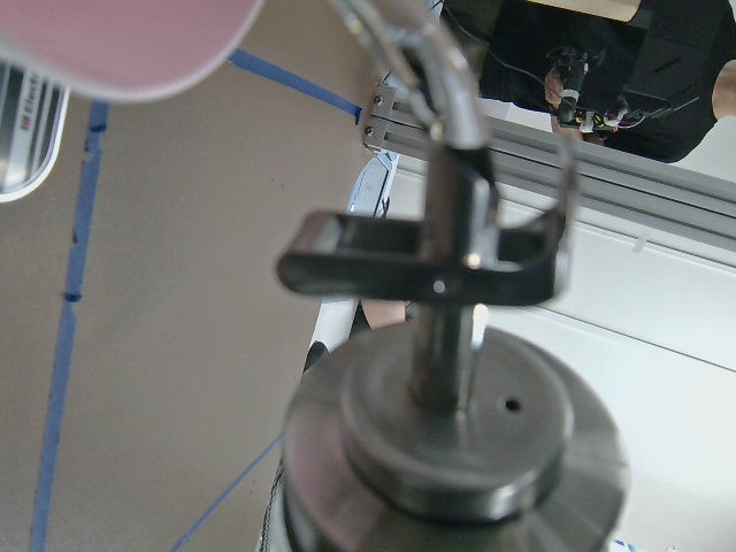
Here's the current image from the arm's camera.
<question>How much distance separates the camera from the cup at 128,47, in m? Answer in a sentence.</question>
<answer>From where the picture was taken, the cup at 128,47 is about 0.073 m away.</answer>
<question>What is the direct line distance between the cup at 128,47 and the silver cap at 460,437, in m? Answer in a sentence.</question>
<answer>The cup at 128,47 and the silver cap at 460,437 sit about 0.113 m from each other.</answer>
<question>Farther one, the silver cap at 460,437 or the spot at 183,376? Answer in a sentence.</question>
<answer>For the silver cap at 460,437 versus the spot at 183,376, the deeper object is the spot at 183,376.</answer>
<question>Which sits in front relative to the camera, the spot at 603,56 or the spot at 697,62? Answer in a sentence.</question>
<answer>In the depth comparison of the spot at 603,56 and the spot at 697,62, the closer one is the spot at 697,62.</answer>
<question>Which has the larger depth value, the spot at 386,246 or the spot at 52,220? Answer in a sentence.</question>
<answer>Between the spot at 386,246 and the spot at 52,220, the greater distance from the camera belongs to the spot at 52,220.</answer>
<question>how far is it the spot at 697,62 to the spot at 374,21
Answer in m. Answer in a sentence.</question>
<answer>In the real scene, the spot at 697,62 and the spot at 374,21 are separated by 1.276 m, point to point.</answer>
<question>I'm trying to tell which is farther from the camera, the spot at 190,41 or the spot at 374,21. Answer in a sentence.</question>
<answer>Of the spot at 190,41 and the spot at 374,21, the more distant from the viewpoint is the spot at 374,21.</answer>
